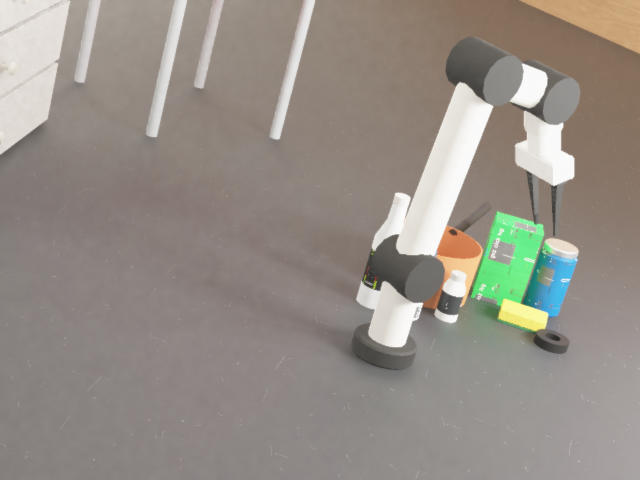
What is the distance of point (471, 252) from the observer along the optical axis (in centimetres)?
279.9

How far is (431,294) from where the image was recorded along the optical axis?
2.368 meters

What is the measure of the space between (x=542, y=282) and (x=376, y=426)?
2.444 ft

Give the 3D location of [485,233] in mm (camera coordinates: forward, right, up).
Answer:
(3220, 399, 16)

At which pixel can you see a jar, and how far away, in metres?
(551, 276), 2.774 metres

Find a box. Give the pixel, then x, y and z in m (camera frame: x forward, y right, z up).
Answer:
(507, 260), at (2.772, 0.389, -0.043)

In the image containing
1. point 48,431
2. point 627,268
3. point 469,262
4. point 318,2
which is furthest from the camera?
point 318,2

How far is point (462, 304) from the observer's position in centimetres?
275.2

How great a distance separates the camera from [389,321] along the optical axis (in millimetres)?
2377

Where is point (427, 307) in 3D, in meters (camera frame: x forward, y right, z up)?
(2.698, 0.217, -0.136)

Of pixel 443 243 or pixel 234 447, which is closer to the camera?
pixel 234 447

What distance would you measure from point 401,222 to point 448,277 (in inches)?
7.13

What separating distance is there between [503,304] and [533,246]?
0.446 feet

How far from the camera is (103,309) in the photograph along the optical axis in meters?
2.316

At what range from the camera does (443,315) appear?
265.3 centimetres

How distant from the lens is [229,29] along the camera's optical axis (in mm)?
4507

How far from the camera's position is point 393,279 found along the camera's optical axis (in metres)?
2.342

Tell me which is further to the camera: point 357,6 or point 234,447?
point 357,6

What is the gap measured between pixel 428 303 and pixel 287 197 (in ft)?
1.792
